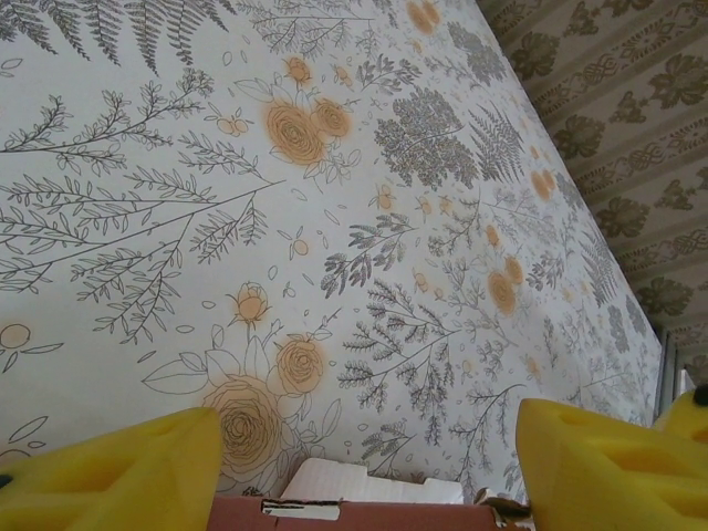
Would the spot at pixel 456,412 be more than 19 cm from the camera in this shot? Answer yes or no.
Yes.
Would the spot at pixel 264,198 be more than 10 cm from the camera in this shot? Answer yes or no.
Yes.
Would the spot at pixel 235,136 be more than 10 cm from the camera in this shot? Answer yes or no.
Yes.
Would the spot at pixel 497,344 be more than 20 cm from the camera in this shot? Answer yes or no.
Yes.
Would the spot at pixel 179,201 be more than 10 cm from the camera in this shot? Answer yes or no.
Yes.
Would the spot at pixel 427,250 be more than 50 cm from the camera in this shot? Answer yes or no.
No.
